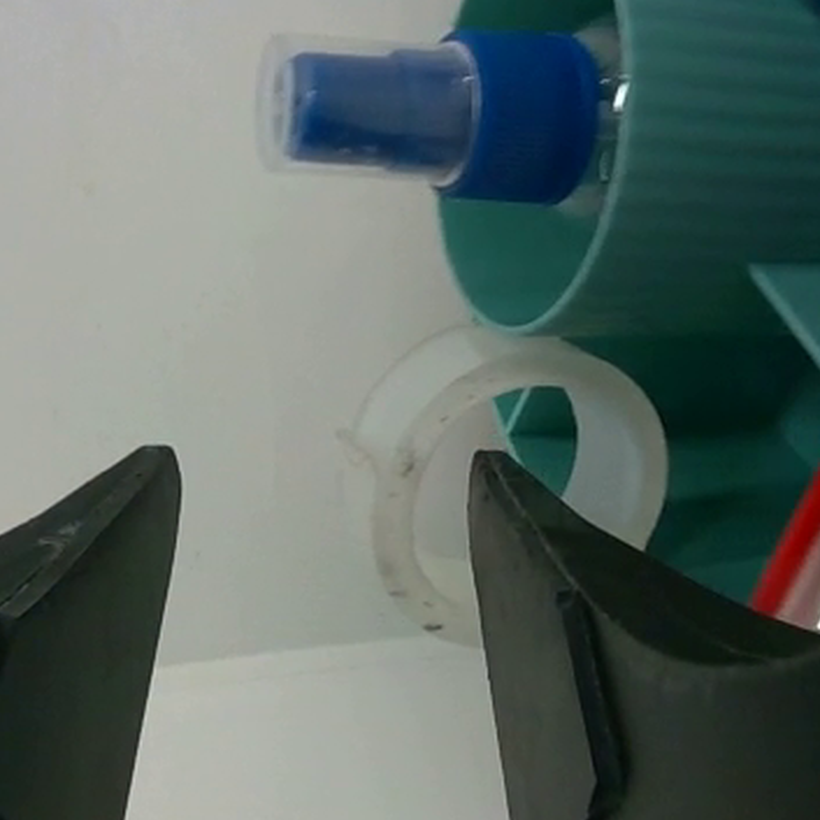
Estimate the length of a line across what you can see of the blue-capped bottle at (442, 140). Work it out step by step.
Actual size ≈ 1.9 cm
Endpoints: (442, 42), (442, 193)
Apparent size = 193 − 42 = 151 px
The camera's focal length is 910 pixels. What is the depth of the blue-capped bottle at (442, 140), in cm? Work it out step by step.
Distance from the camera = focal length × actual size ÷ apparent size = 910 × 1.9 ÷ 151 = 11.5 cm
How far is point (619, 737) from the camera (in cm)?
6.6
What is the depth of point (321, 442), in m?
0.447
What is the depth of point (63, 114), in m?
0.366
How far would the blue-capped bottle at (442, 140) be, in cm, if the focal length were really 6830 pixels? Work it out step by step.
Distance from the camera = focal length × actual size ÷ apparent size = 6830 × 1.9 ÷ 151 = 85.9 cm
